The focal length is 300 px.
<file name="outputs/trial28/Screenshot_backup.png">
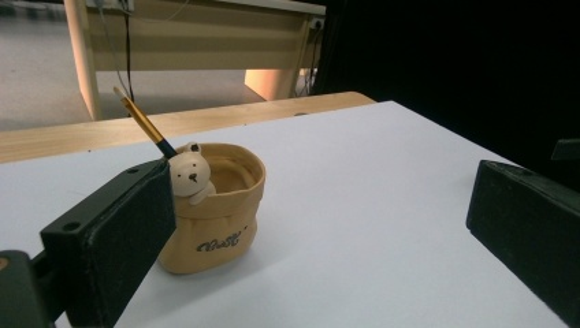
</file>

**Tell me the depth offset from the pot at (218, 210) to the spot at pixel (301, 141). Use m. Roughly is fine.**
The spot at pixel (301, 141) is farther by 0.24 meters.

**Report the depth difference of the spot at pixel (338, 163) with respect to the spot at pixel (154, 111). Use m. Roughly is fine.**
Roughly -1.39 meters.

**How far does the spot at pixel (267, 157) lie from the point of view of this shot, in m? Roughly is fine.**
Approximately 0.38 meters.

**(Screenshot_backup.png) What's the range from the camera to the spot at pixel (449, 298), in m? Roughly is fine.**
0.26 meters from the camera.

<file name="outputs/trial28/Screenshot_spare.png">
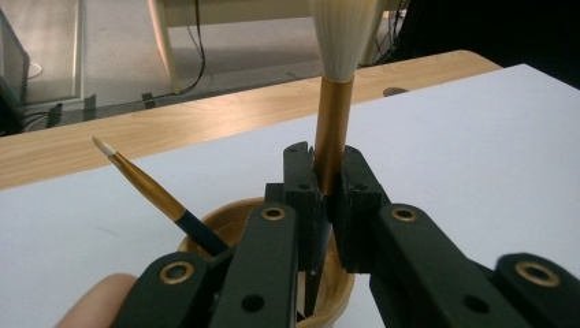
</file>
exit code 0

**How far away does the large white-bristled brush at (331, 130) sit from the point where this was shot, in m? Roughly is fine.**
The large white-bristled brush at (331, 130) sits about 0.09 meters away.

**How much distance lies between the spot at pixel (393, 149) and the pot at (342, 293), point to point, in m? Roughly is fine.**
roughly 0.23 meters

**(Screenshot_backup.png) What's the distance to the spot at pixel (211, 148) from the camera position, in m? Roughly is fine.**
0.24 meters or so.

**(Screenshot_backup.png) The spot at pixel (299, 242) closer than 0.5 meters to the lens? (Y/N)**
Y.

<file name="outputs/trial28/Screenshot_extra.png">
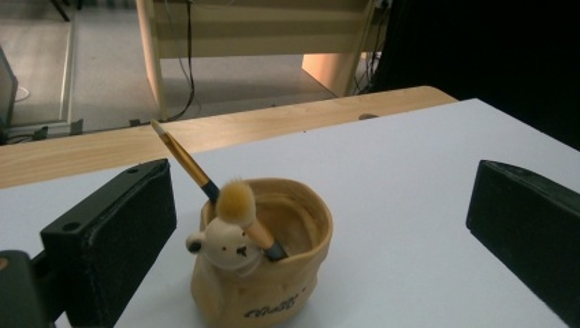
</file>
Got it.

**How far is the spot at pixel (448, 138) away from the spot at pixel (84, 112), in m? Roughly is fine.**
1.75 meters

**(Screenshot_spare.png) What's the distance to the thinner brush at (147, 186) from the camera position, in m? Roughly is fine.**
Around 0.11 meters.

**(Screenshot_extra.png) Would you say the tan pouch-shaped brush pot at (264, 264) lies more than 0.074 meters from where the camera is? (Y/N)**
Y.

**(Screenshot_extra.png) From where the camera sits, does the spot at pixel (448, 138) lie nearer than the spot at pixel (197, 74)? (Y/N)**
Y.

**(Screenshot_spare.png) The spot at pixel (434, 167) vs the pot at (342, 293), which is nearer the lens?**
That's the pot at (342, 293).

